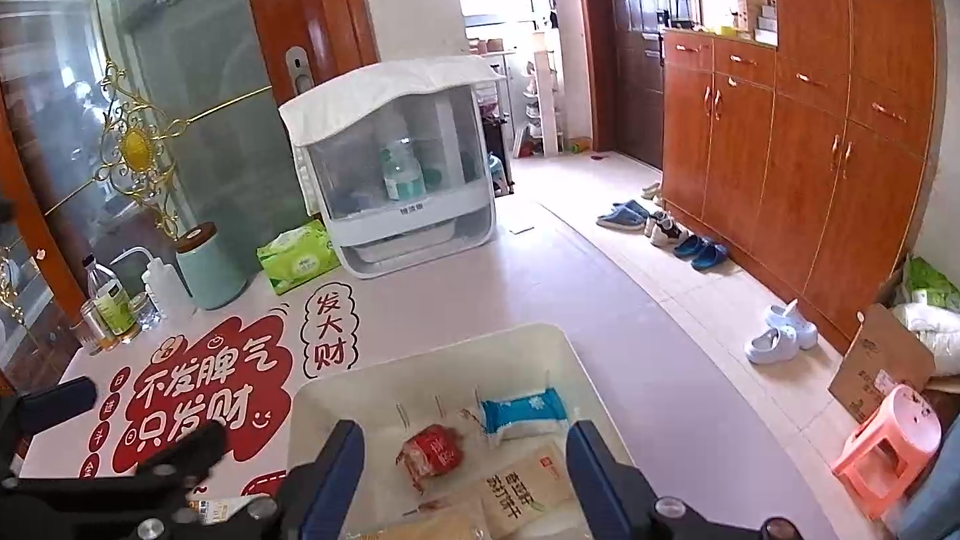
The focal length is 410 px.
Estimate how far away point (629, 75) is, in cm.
235.1
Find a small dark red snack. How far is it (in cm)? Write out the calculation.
Position in the image: (431, 452)
Edges: (416, 434), (446, 472)
Apparent size = √((446 − 416)² + (472 − 434)²) = 48 px
Actual size ≈ 4.0 cm
Distance = focal length × actual size ÷ apparent size = 410 × 4.0 ÷ 48 = 34.2 cm
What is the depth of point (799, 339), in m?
1.12
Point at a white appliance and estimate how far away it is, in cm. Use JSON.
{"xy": [391, 159], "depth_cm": 50.6}
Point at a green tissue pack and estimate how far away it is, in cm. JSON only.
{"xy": [298, 255], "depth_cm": 59.3}
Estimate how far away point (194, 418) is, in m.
0.42
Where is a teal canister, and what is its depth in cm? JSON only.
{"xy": [214, 279], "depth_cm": 58.9}
